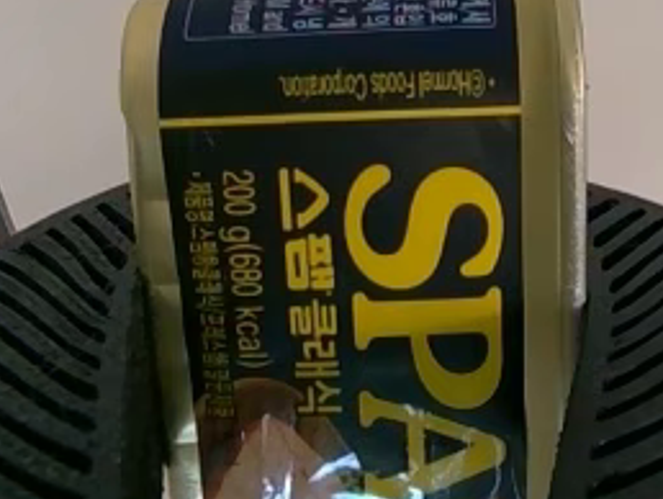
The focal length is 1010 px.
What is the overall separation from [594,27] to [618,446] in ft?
1.253

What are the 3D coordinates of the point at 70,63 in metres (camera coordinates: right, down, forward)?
(-0.091, -0.066, 0.362)

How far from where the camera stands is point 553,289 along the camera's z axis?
0.108 meters

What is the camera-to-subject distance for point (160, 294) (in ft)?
0.373

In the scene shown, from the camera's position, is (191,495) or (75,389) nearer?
(75,389)

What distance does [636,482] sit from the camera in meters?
0.083

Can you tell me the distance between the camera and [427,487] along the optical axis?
0.117 metres

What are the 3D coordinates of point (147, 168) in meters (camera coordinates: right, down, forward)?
(-0.019, -0.009, 0.110)

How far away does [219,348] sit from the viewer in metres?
0.114

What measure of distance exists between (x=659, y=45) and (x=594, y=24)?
33 millimetres

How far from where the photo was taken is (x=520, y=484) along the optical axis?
4.54 inches

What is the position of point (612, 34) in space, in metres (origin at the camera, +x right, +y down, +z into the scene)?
(0.127, -0.097, 0.438)

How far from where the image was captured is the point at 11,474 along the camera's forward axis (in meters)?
0.088

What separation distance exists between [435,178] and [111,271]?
3.8cm

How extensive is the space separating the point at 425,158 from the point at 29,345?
4.4cm

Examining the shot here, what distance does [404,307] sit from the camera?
0.111 metres

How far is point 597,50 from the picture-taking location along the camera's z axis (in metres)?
0.432

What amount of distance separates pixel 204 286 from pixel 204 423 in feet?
0.053
